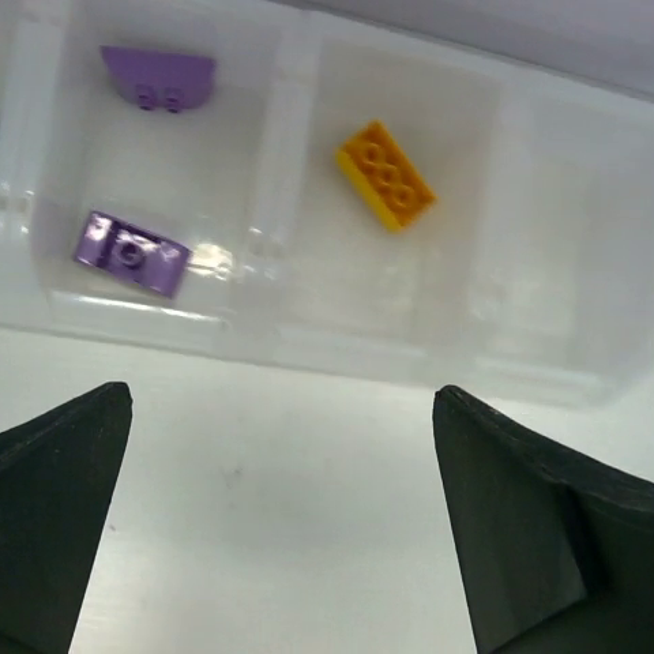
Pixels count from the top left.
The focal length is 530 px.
Q: How wide is the purple lego located at x=153, y=78, for grasping purposes?
A: 1.4 inches.
Q: How long is it, the purple lego located at x=153, y=78?
A: 2.2 inches.
Q: How far does the camera sit from the purple lego located at x=153, y=78?
A: 11.8 inches.
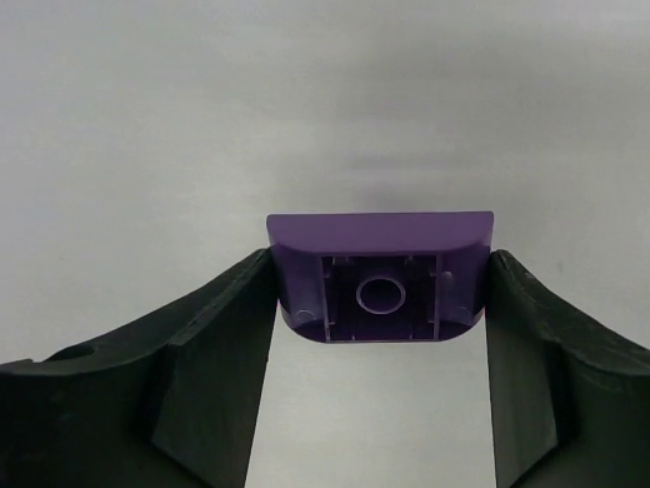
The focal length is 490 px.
Q: How far does the camera sit from the purple lego located at x=366, y=275?
A: 5.1 inches.
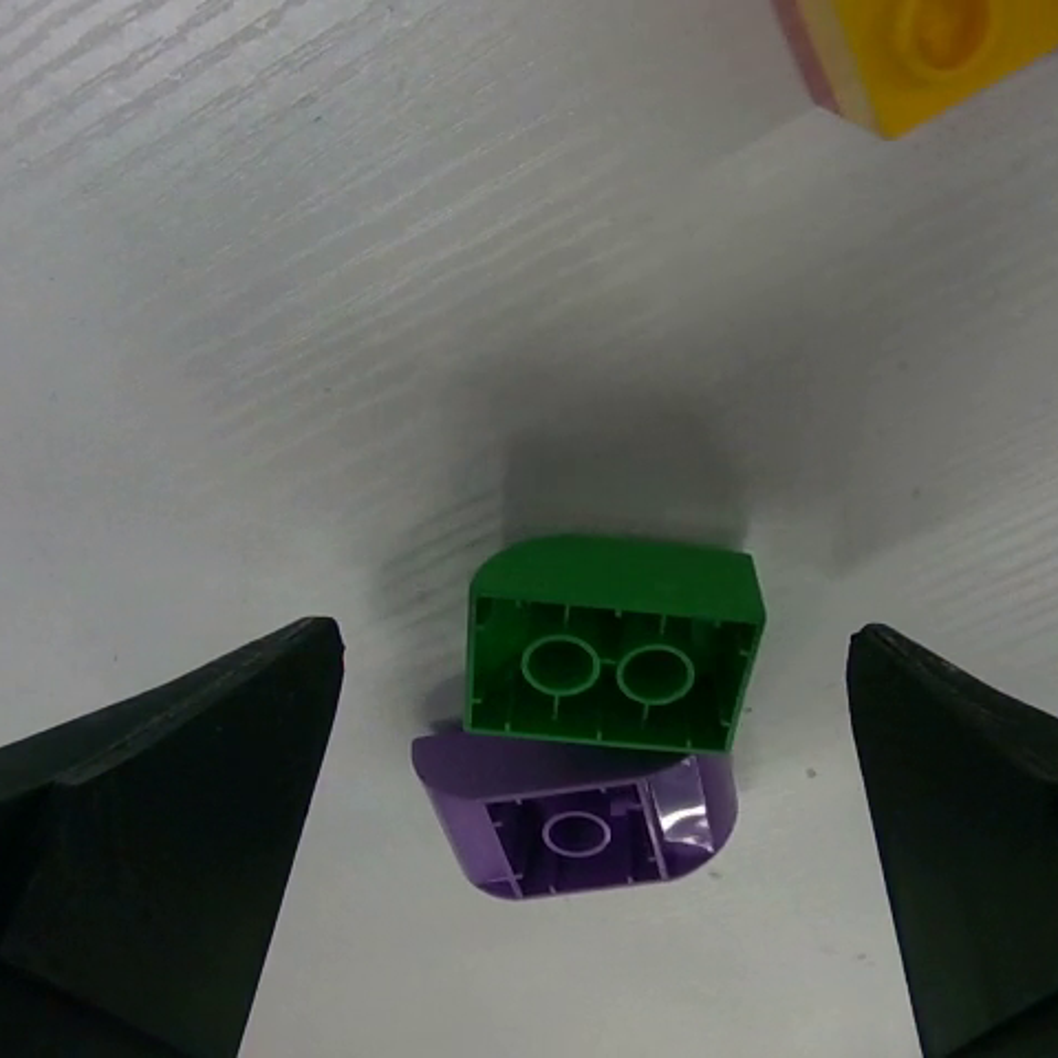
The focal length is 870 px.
Q: How far does the camera sit from the purple lego located at x=543, y=816?
A: 6.6 inches.
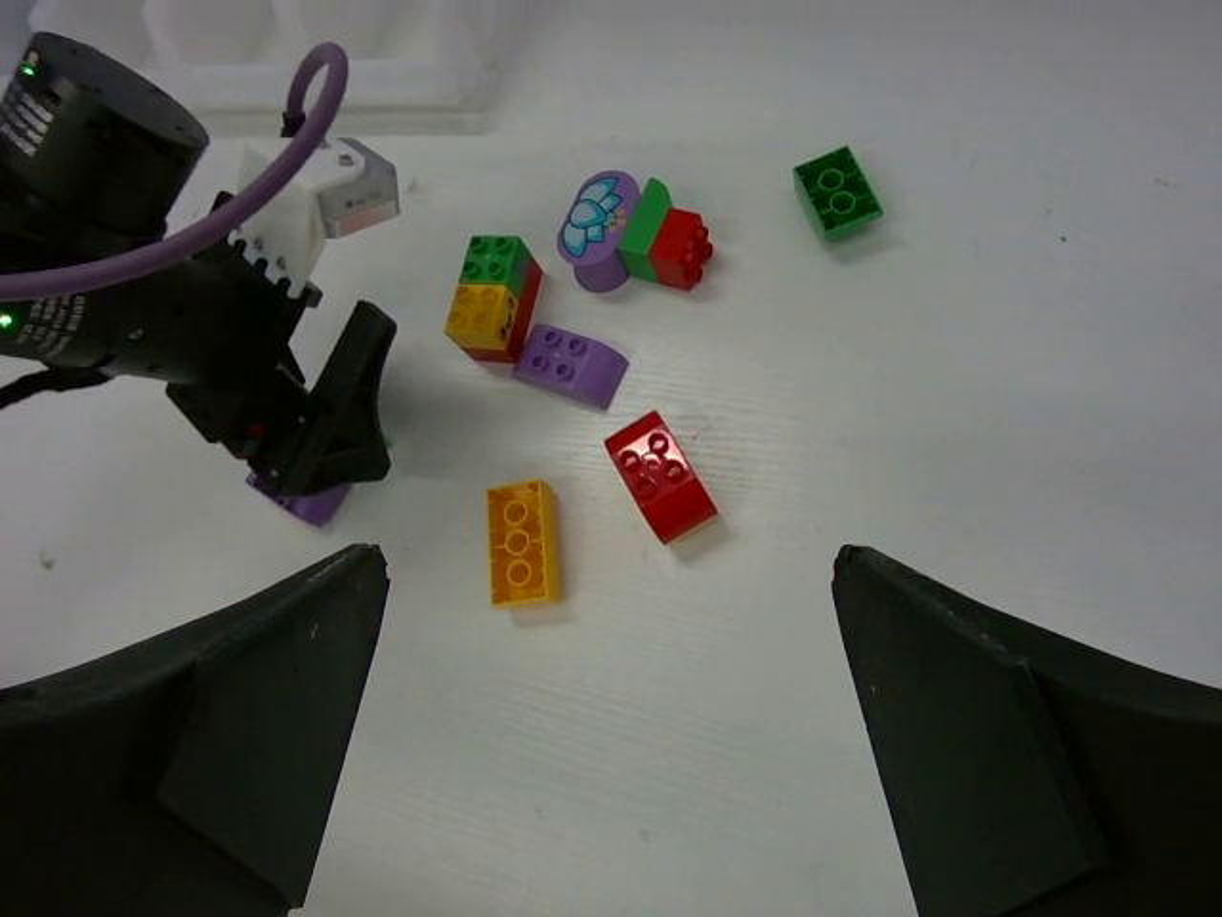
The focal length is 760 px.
Q: How far does the camera sit from the green brick located at x=837, y=199?
A: 15.7 inches.
